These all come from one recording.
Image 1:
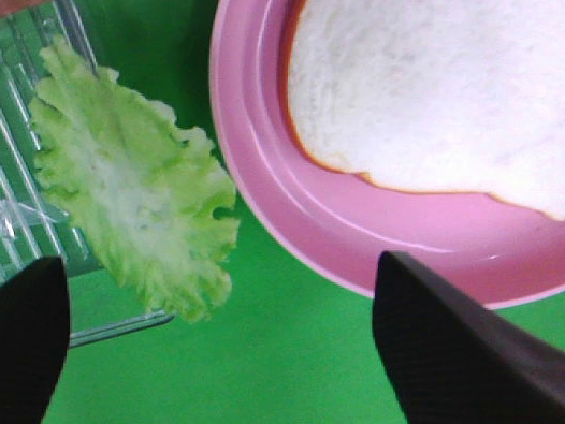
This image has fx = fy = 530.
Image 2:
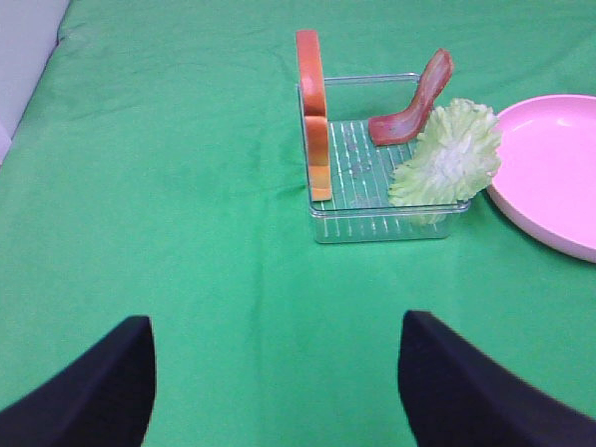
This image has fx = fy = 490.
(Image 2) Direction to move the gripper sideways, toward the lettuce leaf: right.
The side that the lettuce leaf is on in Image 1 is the left.
